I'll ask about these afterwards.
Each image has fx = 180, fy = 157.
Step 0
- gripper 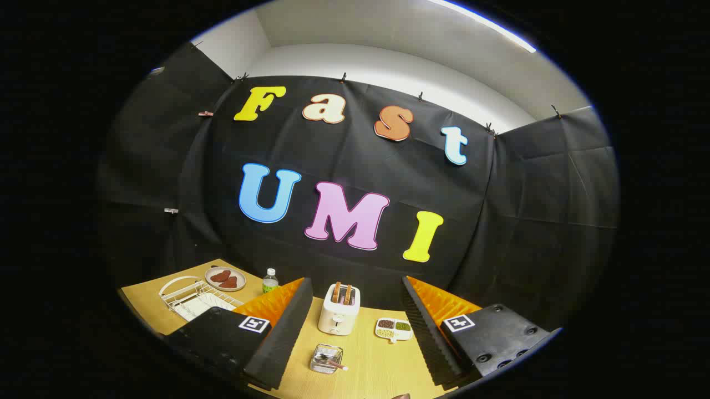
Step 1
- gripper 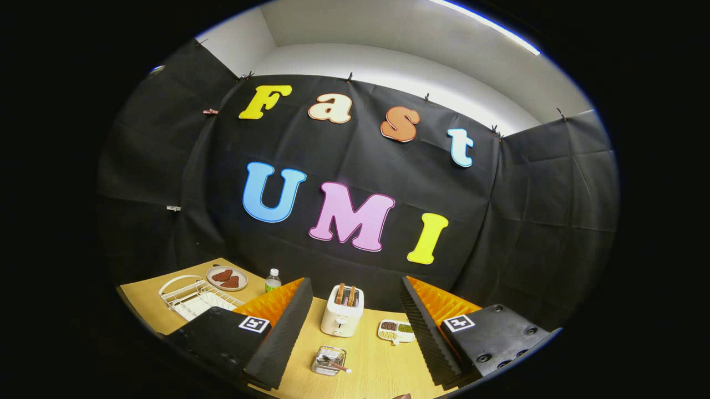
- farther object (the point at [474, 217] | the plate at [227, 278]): point at [474, 217]
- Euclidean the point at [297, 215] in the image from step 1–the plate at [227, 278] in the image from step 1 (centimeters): 50
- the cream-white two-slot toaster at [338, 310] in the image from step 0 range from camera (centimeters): 47
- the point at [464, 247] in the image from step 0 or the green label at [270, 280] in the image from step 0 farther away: point at [464, 247] in the image from step 0
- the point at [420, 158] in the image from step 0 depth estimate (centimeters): 87
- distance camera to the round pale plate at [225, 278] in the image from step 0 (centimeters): 60
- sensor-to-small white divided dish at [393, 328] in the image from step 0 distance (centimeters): 55
